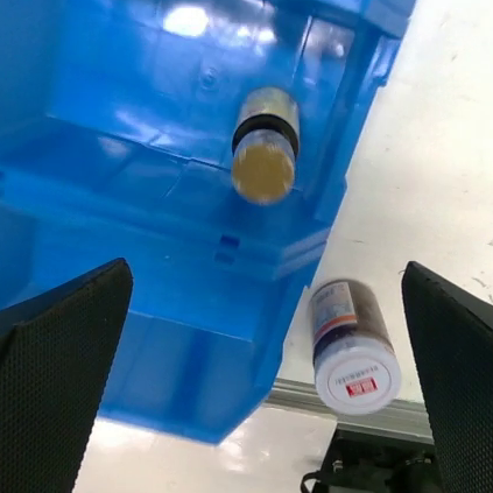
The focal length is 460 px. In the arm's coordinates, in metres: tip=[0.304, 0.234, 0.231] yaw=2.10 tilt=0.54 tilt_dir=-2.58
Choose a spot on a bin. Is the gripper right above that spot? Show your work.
Bin: at (267, 277)
Going straight down, the gripper lands at: (273, 209)
Error right in the picture: about -0.006 m
Error up in the picture: about -0.058 m
Picture right, in the arm's axes = (cos(yaw), sin(yaw)) = (cos(2.10), sin(2.10)) = (-0.505, 0.863)
Picture up, in the arm's axes = (-sin(yaw), cos(yaw)) = (-0.863, -0.505)
Move = error right * picture right + error up * picture up = -0.006 * (-0.505, 0.863) + (-0.058) * (-0.863, -0.505) = (0.053, 0.024) m
Goal = tip + move = (0.304, 0.234) + (0.053, 0.024) = (0.357, 0.258) m
Distance to move = sqrt(0.053^2 + 0.024^2) = 0.058 m
Lined up (within 0.02 m)? 0.058 >= 0.02, so no
